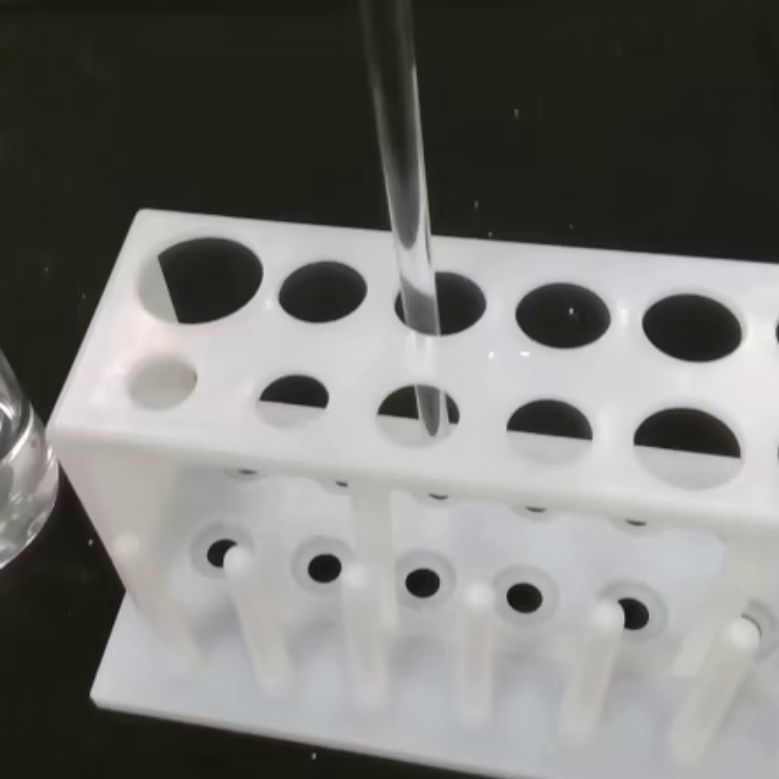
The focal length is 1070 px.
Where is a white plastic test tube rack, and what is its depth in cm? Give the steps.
Position in the image: (619, 588)
Edge pixels: (462, 768), (508, 243)
Size in pixels = sqrt((508 - 462)^2 + (768 - 243)^2) = 527 px
Physical size ≈ 13.2 cm
Depth = focal length * physical size / size in pixels = 1070 * 13.2 / 527 = 26.8 cm
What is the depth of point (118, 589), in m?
0.313
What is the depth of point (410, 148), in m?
0.195
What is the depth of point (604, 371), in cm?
23.5
